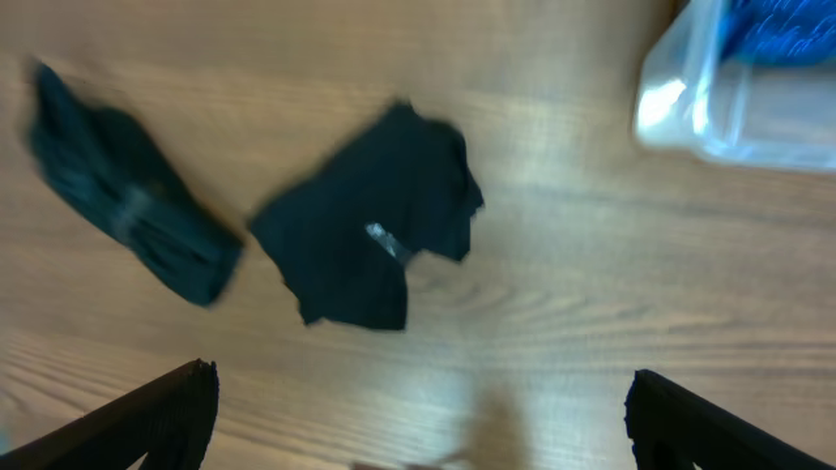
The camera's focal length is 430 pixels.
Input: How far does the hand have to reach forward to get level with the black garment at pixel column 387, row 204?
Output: 27.4cm
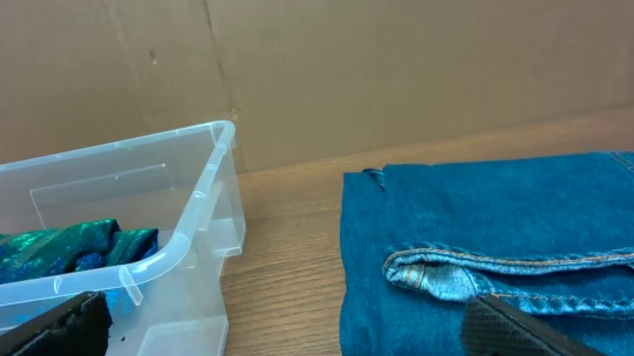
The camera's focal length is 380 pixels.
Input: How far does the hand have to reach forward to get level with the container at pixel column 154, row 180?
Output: 36.0cm
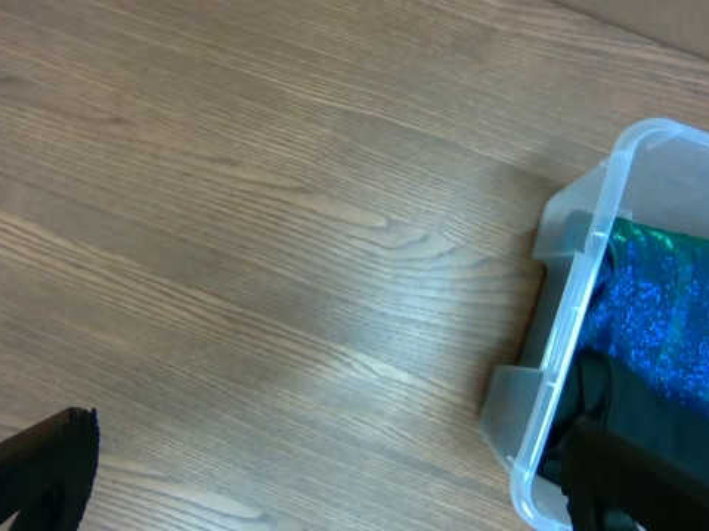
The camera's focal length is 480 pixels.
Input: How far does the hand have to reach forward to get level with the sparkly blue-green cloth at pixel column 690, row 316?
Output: 25.2cm
